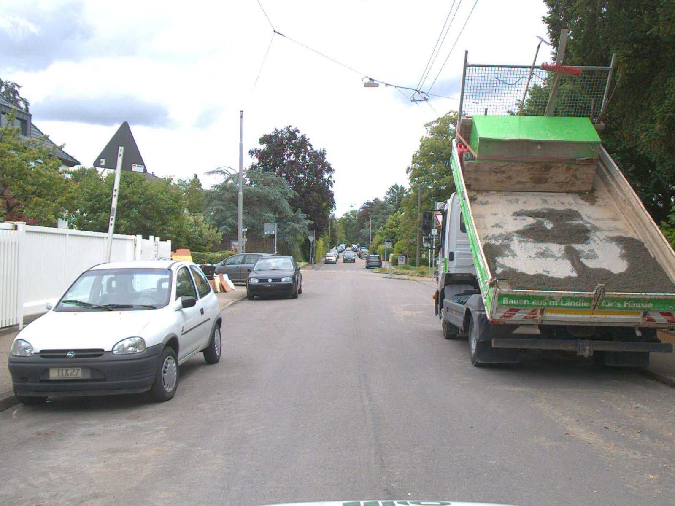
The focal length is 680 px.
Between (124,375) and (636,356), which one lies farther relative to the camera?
(636,356)

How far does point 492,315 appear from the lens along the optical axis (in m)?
7.95

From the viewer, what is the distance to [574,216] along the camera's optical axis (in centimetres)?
988

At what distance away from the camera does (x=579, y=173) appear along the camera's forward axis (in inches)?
407

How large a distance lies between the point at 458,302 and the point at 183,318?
15.7ft

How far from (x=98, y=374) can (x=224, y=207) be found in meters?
64.4

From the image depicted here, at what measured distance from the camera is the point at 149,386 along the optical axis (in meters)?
6.90

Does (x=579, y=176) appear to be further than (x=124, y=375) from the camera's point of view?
Yes

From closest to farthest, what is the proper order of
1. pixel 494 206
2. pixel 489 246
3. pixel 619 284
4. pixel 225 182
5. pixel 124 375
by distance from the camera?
pixel 124 375 < pixel 619 284 < pixel 489 246 < pixel 494 206 < pixel 225 182

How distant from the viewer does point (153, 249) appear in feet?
64.2

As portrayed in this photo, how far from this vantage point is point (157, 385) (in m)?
7.06

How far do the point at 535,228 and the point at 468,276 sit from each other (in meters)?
2.86

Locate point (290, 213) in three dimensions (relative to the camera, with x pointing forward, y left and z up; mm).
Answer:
(75563, 5166, 4179)

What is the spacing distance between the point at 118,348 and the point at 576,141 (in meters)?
7.06

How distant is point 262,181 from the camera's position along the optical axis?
72216 mm

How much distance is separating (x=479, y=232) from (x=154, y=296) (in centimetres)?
458

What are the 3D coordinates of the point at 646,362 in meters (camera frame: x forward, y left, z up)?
(8.89, -4.08, -1.38)

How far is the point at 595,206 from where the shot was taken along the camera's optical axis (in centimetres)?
1015

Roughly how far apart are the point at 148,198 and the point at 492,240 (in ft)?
49.0

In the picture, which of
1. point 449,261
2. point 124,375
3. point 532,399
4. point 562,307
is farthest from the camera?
point 449,261

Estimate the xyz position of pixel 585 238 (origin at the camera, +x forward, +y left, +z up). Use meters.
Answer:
(9.38, -3.46, 0.19)

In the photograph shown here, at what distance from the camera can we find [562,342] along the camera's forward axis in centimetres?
812

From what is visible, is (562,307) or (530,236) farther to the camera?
(530,236)
